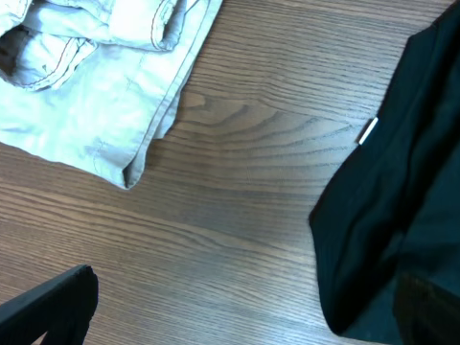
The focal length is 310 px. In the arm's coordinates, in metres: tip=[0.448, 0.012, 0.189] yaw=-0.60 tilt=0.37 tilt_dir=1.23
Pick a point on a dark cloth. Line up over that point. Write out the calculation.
Dark cloth: pixel (434, 209)
Going straight down, the gripper lands at: (267, 190)
Offset right in the image: about 0.147 m
Offset up in the image: about -0.013 m
Image right, in the arm's axes = (cos(yaw), sin(yaw)) = (cos(-0.60), sin(-0.60)) = (0.825, -0.565)
Image up, in the arm's axes = (-sin(yaw), cos(yaw)) = (0.565, 0.825)
Move = offset right * image right + offset up * image up = 0.147 * (0.825, -0.565) + (-0.013) * (0.565, 0.825) = (0.114, -0.094) m
Goal = tip + move = (0.448, 0.012) + (0.114, -0.094) = (0.562, -0.082) m
Distance to move = sqrt(0.114^2 + (-0.094)^2) = 0.148 m
Lined up before moving (within 0.02 m)? 0.148 >= 0.02, so no
